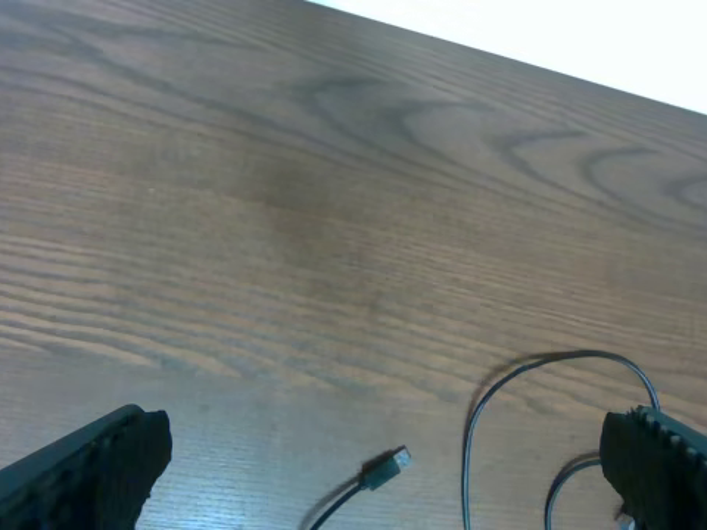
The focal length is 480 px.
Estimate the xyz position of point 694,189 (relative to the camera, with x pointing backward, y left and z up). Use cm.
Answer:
(-49.1, -37.1, 8.3)

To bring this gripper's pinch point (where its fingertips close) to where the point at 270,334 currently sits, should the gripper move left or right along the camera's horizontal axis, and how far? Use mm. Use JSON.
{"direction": "left", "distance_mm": 72}

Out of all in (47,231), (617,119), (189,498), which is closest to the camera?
(189,498)

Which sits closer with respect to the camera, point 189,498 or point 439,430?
point 189,498

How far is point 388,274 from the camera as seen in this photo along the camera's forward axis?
41.3cm

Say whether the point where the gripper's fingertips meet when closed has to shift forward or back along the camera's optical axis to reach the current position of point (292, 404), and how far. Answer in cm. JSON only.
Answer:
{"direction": "forward", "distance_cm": 28.3}

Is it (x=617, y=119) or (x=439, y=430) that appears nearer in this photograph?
(x=439, y=430)

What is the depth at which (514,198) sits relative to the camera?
0.45 metres

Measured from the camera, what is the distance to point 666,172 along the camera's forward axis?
1.603ft

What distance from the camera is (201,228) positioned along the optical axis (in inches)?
15.61

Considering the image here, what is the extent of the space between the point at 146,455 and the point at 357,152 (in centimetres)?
37.4

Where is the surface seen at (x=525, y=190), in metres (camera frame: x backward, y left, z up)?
(-0.454, -0.167, 0.072)

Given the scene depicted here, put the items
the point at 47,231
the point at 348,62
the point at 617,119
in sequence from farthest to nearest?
1. the point at 617,119
2. the point at 348,62
3. the point at 47,231

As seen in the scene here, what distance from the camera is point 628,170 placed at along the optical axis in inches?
18.93

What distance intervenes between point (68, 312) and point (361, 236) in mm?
231

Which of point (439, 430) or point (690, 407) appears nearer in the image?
point (439, 430)

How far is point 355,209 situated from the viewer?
0.42 m

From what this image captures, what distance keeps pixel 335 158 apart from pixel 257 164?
6.8cm

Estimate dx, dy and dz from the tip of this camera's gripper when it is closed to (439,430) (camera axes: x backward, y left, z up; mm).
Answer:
(-296, -65, -103)

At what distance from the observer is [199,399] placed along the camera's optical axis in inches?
14.48

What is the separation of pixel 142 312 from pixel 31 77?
21.4cm

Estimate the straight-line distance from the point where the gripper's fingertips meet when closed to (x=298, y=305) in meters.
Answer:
0.30

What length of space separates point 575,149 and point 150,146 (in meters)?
0.40

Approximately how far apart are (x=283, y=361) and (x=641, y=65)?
45.4 centimetres

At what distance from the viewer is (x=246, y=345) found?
0.38 m

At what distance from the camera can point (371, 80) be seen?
1.485 feet

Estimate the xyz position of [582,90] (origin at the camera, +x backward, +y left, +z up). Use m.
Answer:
(-0.493, -0.245, 0.187)
